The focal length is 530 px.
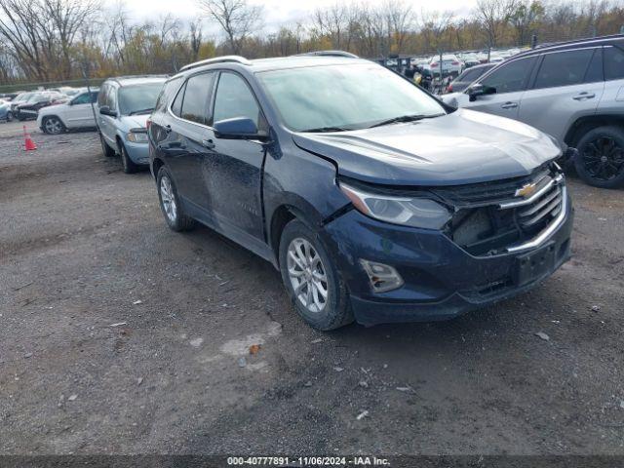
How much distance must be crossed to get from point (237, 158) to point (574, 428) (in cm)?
300

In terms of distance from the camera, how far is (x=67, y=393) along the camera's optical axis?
11.2 ft

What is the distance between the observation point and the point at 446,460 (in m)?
2.59

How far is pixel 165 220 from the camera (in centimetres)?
699

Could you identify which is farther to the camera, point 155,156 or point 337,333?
point 155,156

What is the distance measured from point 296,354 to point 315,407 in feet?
1.93

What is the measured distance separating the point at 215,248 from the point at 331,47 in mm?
57650

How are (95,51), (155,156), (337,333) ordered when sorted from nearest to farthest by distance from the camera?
(337,333) < (155,156) < (95,51)

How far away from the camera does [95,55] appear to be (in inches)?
2534

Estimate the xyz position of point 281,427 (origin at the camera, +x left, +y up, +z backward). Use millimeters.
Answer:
(168, -1056, -2910)

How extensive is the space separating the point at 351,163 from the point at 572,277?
2338 millimetres

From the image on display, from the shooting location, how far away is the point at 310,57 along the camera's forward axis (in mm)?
5137

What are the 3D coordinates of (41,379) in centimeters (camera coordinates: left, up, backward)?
(181, -98, -358)

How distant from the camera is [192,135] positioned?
5.18 metres

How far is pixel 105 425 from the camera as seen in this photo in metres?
3.05

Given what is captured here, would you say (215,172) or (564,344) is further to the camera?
(215,172)

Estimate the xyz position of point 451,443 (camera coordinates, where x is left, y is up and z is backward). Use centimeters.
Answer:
(-71, -106, -270)

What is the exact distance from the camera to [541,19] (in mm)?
52094

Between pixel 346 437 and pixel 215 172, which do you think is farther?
pixel 215 172

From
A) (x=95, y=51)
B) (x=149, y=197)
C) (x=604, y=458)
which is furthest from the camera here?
(x=95, y=51)

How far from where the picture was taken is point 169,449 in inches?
111

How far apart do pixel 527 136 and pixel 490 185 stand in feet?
3.14

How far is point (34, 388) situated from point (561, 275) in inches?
160
